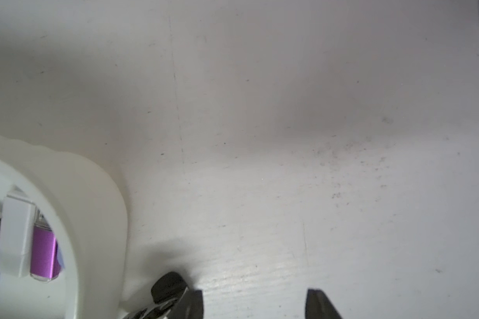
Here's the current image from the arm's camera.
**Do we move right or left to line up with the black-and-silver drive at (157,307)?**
left

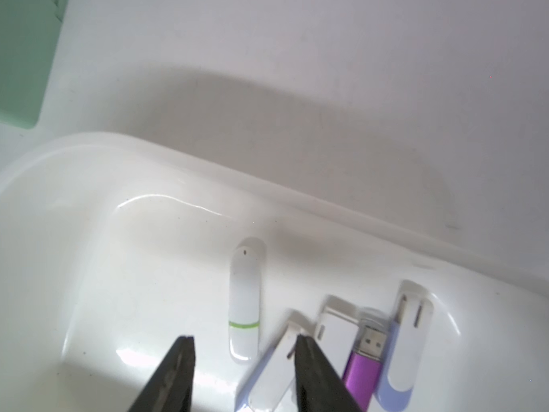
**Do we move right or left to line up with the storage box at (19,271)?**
left

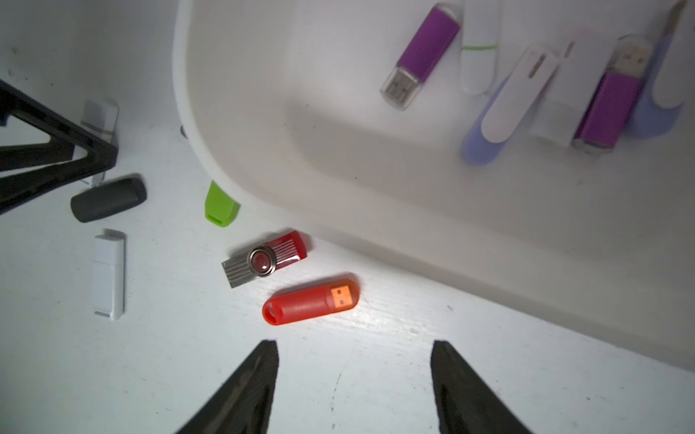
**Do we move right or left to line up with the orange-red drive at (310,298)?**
left

